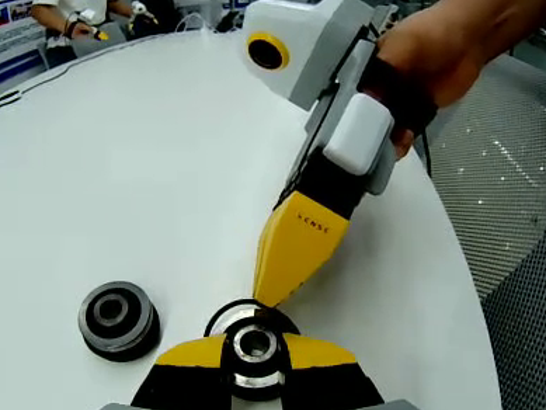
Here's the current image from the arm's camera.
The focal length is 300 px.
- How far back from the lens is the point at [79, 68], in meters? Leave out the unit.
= 0.788
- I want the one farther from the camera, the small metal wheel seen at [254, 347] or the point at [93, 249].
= point at [93, 249]
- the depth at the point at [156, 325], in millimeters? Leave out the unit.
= 137
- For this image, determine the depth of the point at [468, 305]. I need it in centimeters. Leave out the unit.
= 15.4
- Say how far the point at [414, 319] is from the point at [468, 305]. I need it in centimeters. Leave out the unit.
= 4.4
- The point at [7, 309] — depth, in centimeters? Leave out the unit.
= 12.9
